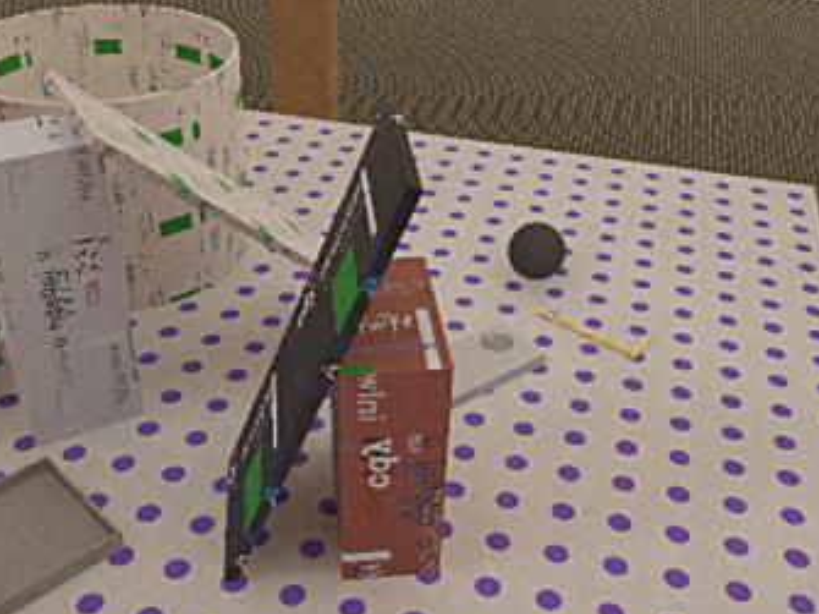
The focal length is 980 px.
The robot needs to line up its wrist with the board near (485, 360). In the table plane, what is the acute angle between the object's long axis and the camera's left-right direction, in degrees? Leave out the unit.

37

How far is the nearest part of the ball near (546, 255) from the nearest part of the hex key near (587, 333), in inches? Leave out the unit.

1.1

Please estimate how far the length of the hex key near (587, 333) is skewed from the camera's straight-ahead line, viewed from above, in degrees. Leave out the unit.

51

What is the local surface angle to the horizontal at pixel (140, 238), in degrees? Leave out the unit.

88

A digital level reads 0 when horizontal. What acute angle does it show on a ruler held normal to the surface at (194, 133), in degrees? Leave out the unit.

1

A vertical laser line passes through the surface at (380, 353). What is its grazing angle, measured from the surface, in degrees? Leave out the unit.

90

